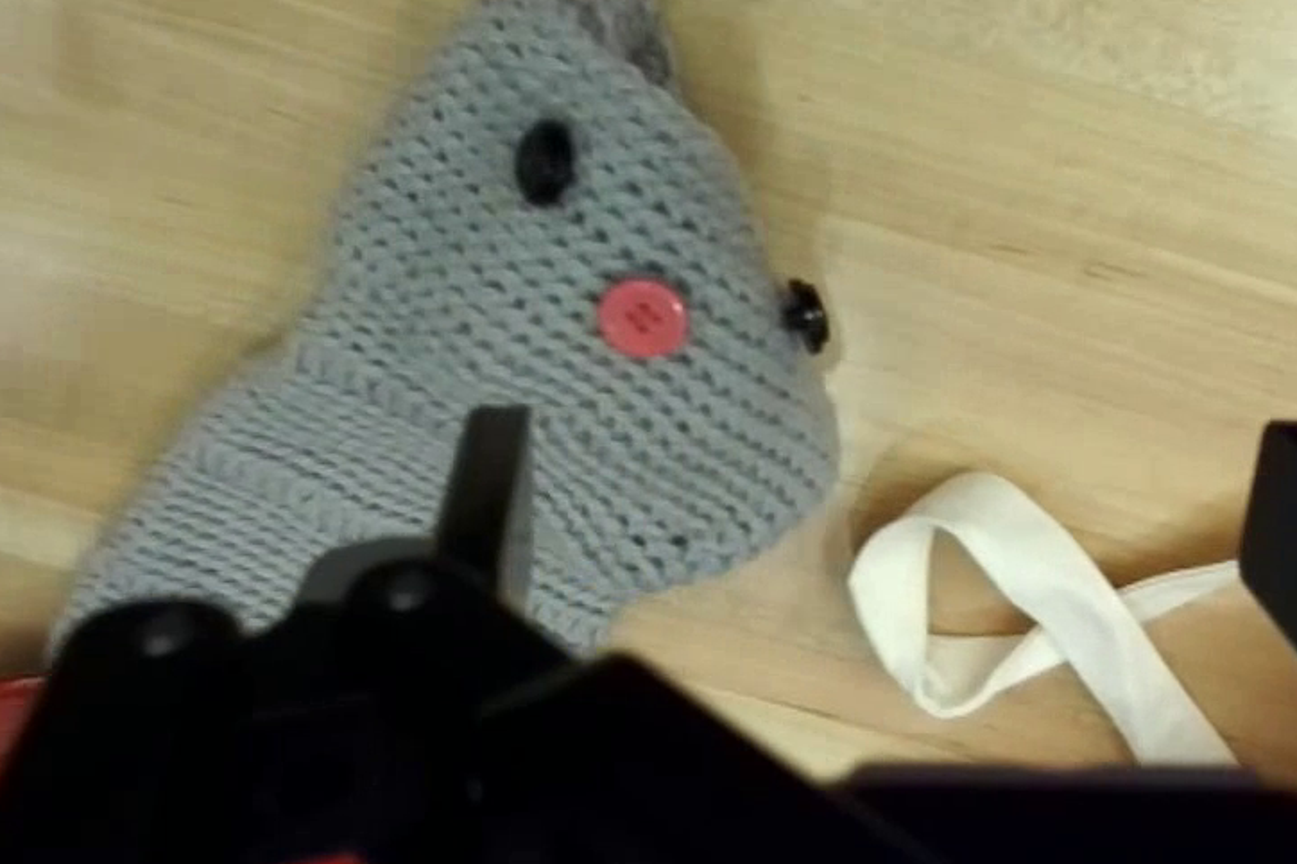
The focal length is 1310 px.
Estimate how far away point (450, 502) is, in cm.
13.3
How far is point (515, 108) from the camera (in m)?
0.282
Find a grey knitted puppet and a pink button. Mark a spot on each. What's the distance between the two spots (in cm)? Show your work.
Grey knitted puppet: at (554, 284), depth: about 28.4 cm
Pink button: at (642, 311), depth: about 27.7 cm
Gap in the image plane: about 2.0 cm
Depth gap = 28.4 - 27.7 = 0.7 cm
Distance = sqrt(gap in the image plane^2 + depth gap^2) = sqrt(2.0^2 + 0.7^2) = 2.1 cm
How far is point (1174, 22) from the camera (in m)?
0.288
